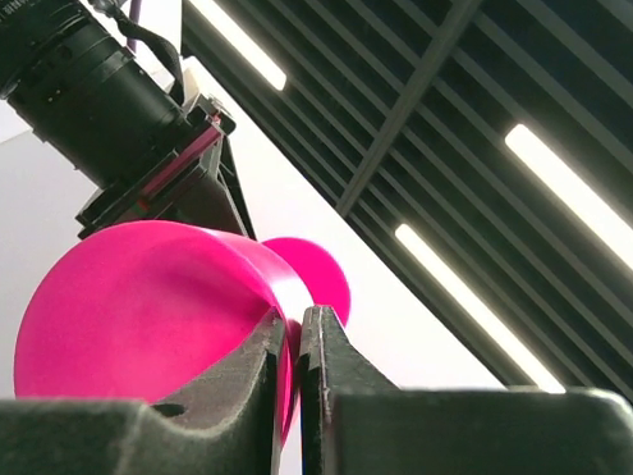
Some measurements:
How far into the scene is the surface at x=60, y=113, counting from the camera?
That's 0.22 meters.
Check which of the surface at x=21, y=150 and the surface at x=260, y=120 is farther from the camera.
It's the surface at x=260, y=120.
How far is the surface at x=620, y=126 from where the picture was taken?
I'd say 1.66 meters.
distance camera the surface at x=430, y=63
It's 1.94 meters away.
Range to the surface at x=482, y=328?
Close to 2.72 meters.
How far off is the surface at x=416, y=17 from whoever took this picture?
1.89 meters or so.
